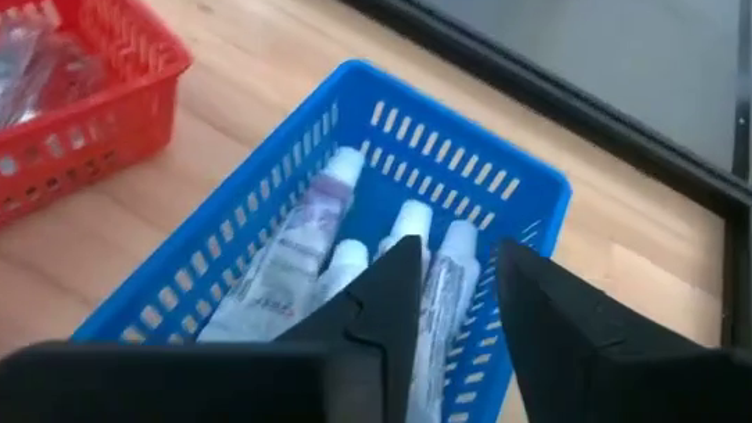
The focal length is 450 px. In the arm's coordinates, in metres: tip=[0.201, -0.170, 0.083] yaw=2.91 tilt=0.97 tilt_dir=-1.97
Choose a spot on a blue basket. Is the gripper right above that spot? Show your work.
Blue basket: pixel (443, 111)
Spot straight below the gripper: (393, 352)
Gap right in the picture ≈ 0.008 m
Gap up in the picture ≈ 0.088 m
Picture right, in the arm's axes = (cos(yaw), sin(yaw)) = (cos(2.91), sin(2.91)) = (-0.973, 0.230)
Picture up, in the arm's axes = (-sin(yaw), cos(yaw)) = (-0.230, -0.973)
Move = gap right × picture right + gap up × picture up = 0.008 × (-0.973, 0.230) + 0.088 × (-0.230, -0.973) = (-0.028, -0.084) m
New position = tip + move = (0.201, -0.170) + (-0.028, -0.084) = (0.173, -0.254) m
Length of the move = √((-0.028)² + (-0.084)²) = 0.089 m
Lined up (within 0.02 m)? 0.089 ≥ 0.02, so no
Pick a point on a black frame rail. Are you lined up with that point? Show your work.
Black frame rail: pixel (568, 89)
Spot straight below the gripper: (393, 352)
Gap right in the picture ≈ 0.110 m
Gap up in the picture ≈ 0.172 m
Picture right, in the arm's axes = (cos(yaw), sin(yaw)) = (cos(2.91), sin(2.91)) = (-0.973, 0.230)
Picture up, in the arm's axes = (-sin(yaw), cos(yaw)) = (-0.230, -0.973)
Move = gap right × picture right + gap up × picture up = 0.110 × (-0.973, 0.230) + 0.172 × (-0.230, -0.973) = (-0.147, -0.142) m
New position = tip + move = (0.201, -0.170) + (-0.147, -0.142) = (0.054, -0.312) m
Length of the move = √((-0.147)² + (-0.142)²) = 0.204 m
Lined up (within 0.02 m)? 0.204 ≥ 0.02, so no
